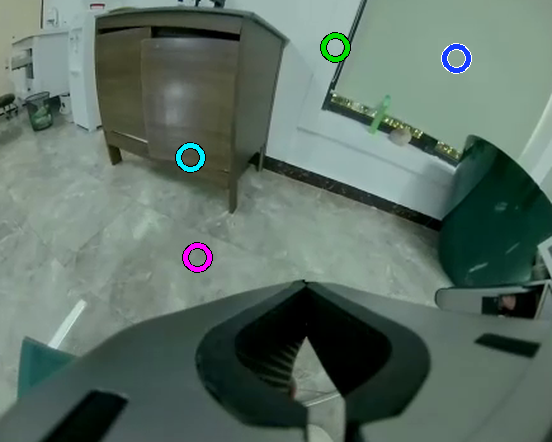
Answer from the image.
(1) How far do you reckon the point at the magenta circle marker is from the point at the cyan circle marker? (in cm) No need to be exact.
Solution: Around 38cm.
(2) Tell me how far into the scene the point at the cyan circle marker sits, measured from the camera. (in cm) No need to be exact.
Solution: Around 71cm.
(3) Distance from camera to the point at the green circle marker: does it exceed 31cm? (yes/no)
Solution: Yes.
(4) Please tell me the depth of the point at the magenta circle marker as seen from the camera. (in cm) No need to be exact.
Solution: Around 70cm.
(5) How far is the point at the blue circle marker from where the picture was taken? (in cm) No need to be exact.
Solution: Around 55cm.
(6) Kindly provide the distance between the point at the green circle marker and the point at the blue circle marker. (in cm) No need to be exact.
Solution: Around 76cm.
